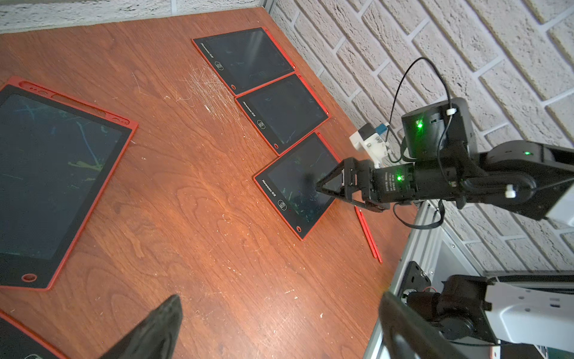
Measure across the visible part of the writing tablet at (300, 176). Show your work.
Physical size ≈ 13.8 cm
Endpoints: (284, 154), (326, 209)
Size in pixels = √((326 − 284)² + (209 − 154)²) = 69 px
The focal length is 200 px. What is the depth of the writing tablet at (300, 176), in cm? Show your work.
Depth = focal length × physical size / size in pixels = 200 × 13.8 / 69 = 40.0 cm
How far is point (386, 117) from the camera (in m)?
0.535
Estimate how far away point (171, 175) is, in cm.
30.7
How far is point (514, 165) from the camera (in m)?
0.222
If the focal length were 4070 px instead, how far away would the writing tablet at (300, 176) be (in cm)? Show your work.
Depth = focal length × physical size / size in pixels = 4070 × 13.8 / 69 = 814.0 cm
